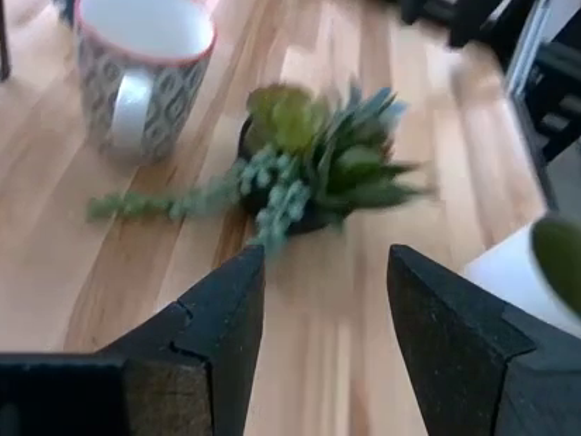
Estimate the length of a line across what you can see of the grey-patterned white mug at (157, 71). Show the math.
Real span ≈ 7.5 cm
Opposite edges: (79, 71), (204, 71)
Span in pixels = 204 − 79 = 125 px
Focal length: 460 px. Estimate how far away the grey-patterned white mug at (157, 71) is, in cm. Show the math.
Depth = focal length × real span / span in pixels = 460 × 7.5 / 125 = 27.6 cm
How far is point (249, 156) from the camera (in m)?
0.303
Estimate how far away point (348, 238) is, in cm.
36.6
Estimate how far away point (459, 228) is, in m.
0.420
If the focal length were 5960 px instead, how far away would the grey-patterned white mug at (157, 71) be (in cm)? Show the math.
Depth = focal length × real span / span in pixels = 5960 × 7.5 / 125 = 357.6 cm
